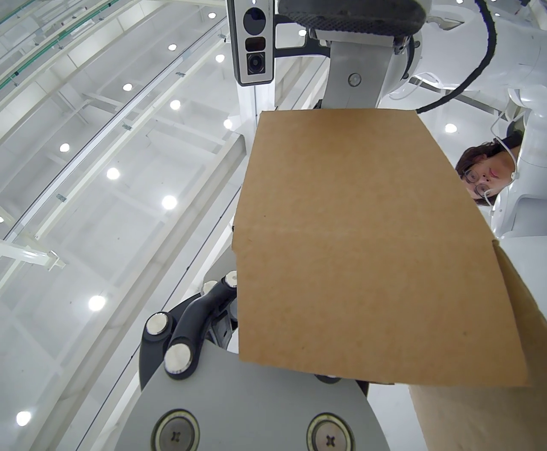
**the carton located at (x=355, y=243) further than 0.03 m from cam
(Y/N)**
Y

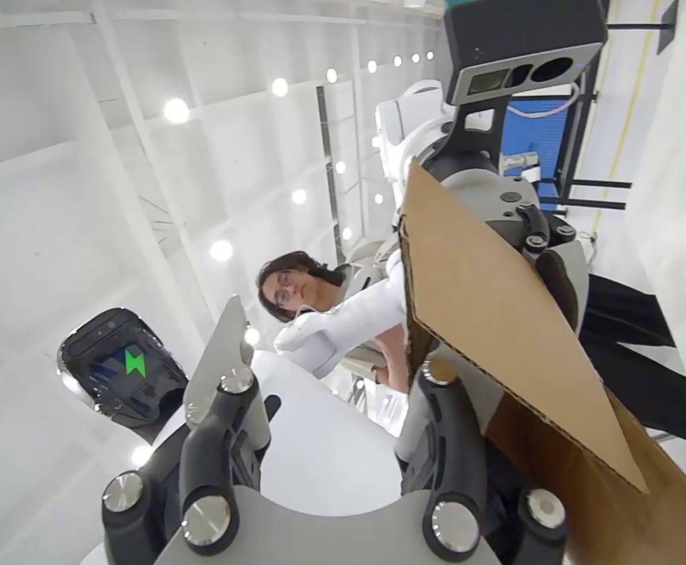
**the spot at pixel (x=14, y=236) further than 1.7 m from cam
(Y/N)**
Y

